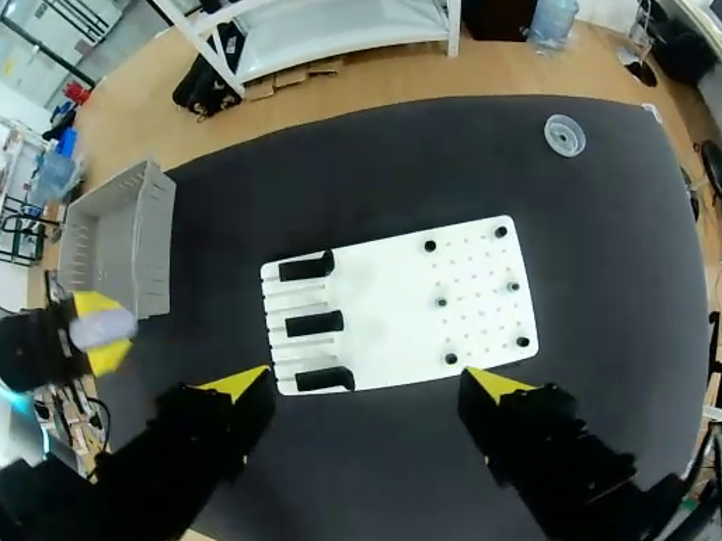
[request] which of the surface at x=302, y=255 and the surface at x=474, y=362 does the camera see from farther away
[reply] surface at x=302, y=255
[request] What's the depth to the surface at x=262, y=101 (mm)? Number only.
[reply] 1303
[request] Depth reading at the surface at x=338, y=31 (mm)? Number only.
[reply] 1119
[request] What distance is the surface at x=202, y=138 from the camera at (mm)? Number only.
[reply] 1358
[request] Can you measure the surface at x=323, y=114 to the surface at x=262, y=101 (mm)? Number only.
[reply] 391
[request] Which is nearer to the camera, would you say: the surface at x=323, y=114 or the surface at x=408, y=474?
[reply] surface at x=408, y=474
